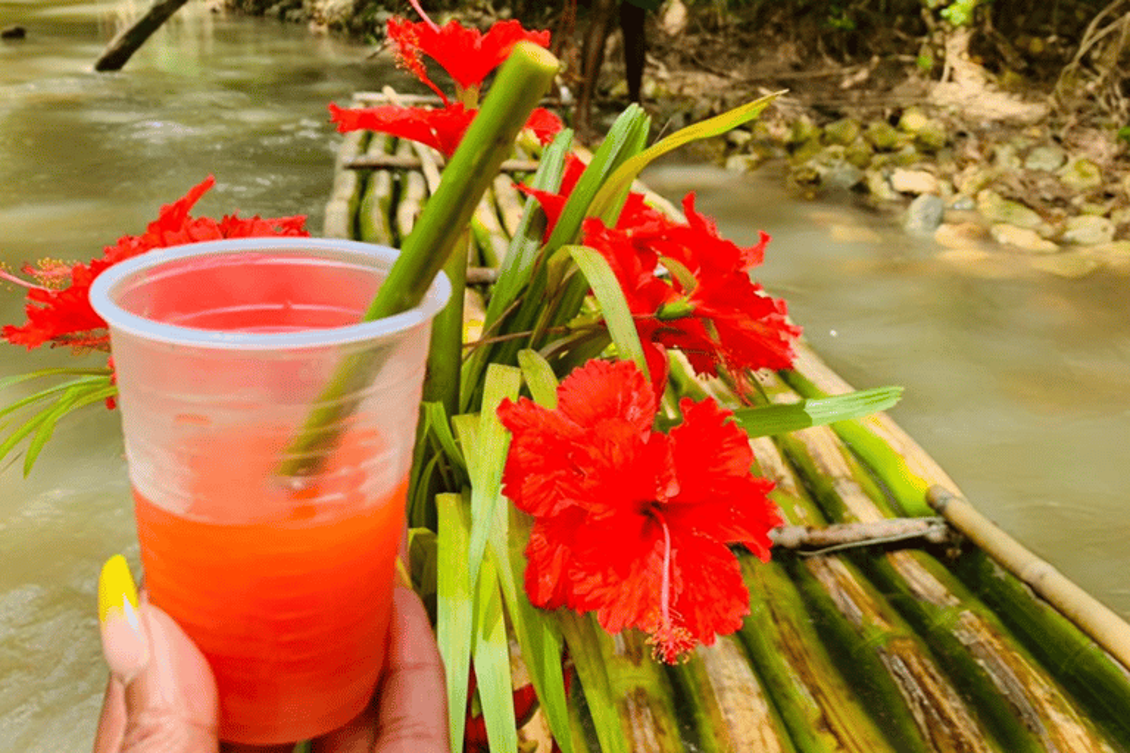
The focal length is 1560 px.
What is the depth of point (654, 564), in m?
0.408
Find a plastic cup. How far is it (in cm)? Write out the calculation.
Location: (231, 446)
Edges: (244, 238), (297, 737)
Size in the image = √((297 - 244)² + (737 - 238)²) = 502 px
True size ≈ 11.7 cm
Distance from the camera = focal length × true size / size in the image = 1560 × 11.7 / 502 = 36.4 cm
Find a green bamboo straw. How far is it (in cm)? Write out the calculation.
Location: (430, 240)
Edges: (292, 475), (542, 49)
Size in the image = √((542 - 292)² + (475 - 49)²) = 494 px
True size ≈ 11.1 cm
Distance from the camera = focal length × true size / size in the image = 1560 × 11.1 / 494 = 35.1 cm
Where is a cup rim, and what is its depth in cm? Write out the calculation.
Location: (259, 338)
Edges: (89, 294), (448, 297)
Size in the image = √((448 - 89)² + (297 - 294)²) = 359 px
True size ≈ 7.9 cm
Distance from the camera = focal length × true size / size in the image = 1560 × 7.9 / 359 = 34.3 cm
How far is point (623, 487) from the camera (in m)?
0.404
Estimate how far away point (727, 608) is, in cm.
41.0
